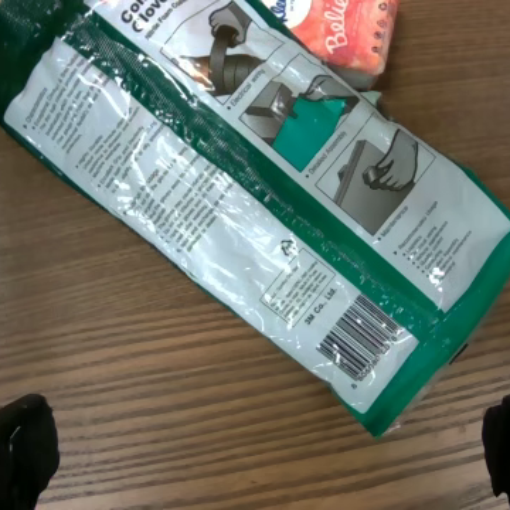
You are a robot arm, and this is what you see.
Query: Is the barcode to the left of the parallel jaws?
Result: no
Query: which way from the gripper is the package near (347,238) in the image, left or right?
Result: right
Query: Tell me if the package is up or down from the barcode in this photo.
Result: up
